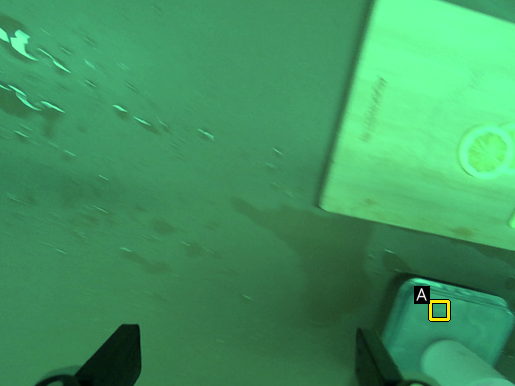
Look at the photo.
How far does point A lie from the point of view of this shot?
Roughly 43.4 cm from the viewpoint.
